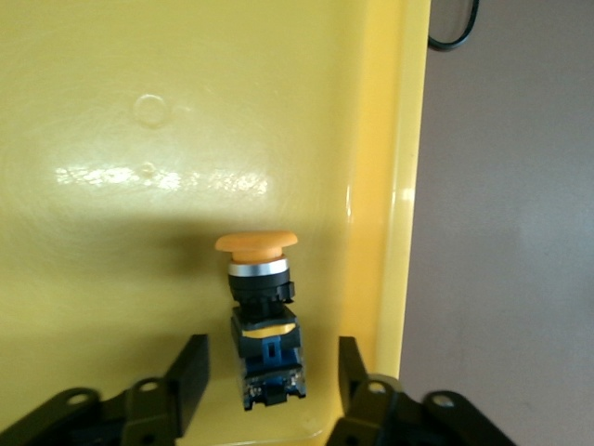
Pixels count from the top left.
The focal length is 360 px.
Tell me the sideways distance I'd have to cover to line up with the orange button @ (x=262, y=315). Around 0.6cm to the left.
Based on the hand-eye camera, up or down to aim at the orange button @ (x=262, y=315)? Up, toward the orange button @ (x=262, y=315).
